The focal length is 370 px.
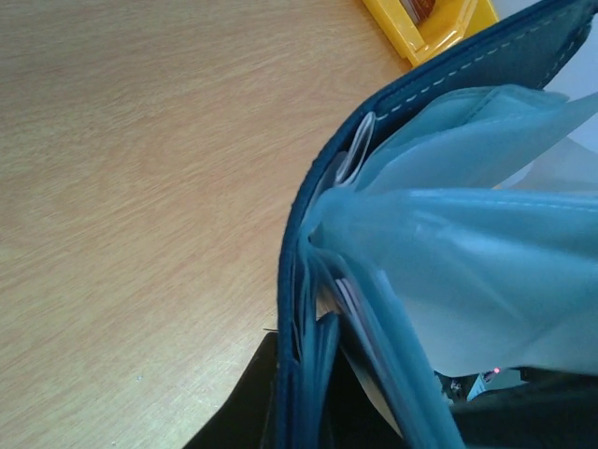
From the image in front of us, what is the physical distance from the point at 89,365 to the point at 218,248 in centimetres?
12.8

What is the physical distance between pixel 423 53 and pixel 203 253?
39.7cm

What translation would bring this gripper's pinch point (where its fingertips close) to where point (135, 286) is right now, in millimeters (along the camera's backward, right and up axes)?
(-182, -123, -16)

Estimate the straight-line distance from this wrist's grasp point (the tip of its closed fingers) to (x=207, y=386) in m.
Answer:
0.243

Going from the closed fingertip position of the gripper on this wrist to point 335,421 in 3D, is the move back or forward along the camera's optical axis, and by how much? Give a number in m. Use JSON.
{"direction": "back", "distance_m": 0.041}

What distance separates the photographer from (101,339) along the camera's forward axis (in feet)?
0.852

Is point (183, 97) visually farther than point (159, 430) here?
Yes

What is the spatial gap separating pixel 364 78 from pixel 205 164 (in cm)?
26.2

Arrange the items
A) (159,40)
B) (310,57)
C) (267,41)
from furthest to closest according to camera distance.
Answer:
(310,57)
(267,41)
(159,40)

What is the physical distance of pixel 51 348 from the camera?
242 millimetres

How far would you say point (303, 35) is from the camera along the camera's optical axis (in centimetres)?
41.3

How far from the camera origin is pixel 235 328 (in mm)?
324

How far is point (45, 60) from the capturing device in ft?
0.847

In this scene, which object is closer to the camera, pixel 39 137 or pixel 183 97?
pixel 39 137

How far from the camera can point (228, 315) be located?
32.1cm

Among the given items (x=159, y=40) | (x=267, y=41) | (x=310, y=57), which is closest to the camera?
(x=159, y=40)

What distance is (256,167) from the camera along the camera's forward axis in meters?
0.356

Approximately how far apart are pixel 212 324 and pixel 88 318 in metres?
0.095

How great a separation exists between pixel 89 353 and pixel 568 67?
72.4 centimetres

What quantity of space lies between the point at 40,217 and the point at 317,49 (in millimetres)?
332

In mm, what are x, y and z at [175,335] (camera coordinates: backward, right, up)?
(-291, -97, -91)

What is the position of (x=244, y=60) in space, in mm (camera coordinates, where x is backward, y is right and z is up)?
(-361, -51, 160)

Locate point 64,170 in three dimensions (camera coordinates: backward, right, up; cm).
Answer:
(-25.7, -16.5, 3.6)

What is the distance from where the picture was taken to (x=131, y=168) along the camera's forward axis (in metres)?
0.285

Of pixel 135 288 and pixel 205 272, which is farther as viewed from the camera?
pixel 205 272

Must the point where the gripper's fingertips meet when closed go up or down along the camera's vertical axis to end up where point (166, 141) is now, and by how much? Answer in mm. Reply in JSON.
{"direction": "up", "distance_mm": 101}

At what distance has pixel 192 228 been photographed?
310 mm
